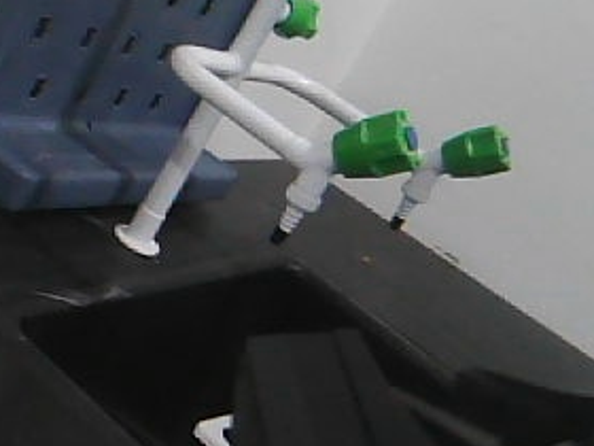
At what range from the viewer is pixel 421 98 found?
4.983ft

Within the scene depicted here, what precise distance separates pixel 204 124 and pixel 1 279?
0.244m

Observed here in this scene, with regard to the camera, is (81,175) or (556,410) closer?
(556,410)

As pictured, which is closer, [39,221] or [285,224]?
[285,224]

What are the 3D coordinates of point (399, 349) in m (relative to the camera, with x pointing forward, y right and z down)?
(1.087, 0.099, 0.126)

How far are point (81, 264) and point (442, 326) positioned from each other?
20.93 inches

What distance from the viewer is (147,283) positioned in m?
0.864

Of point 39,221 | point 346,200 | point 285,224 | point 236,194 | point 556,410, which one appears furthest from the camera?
point 346,200

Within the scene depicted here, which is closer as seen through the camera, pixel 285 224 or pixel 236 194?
pixel 285 224

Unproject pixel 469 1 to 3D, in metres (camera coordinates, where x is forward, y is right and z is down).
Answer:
(1.479, 0.235, -0.305)

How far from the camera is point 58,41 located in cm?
86.2

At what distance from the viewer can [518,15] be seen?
1454 millimetres

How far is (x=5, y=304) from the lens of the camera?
0.700 m

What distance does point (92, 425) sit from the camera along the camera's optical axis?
63.1cm

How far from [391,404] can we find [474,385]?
1.184 feet

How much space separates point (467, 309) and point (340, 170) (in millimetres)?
662

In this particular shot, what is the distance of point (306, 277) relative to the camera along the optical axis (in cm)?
112.0

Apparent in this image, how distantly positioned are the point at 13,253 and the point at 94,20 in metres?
0.235

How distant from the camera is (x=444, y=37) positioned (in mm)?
1497

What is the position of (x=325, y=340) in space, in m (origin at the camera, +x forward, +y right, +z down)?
(0.122, 0.003, 0.013)

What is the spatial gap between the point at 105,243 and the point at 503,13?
783mm

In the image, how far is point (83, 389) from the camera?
2.200 feet

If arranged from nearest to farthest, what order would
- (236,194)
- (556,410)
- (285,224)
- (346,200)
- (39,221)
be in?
(556,410), (285,224), (39,221), (236,194), (346,200)
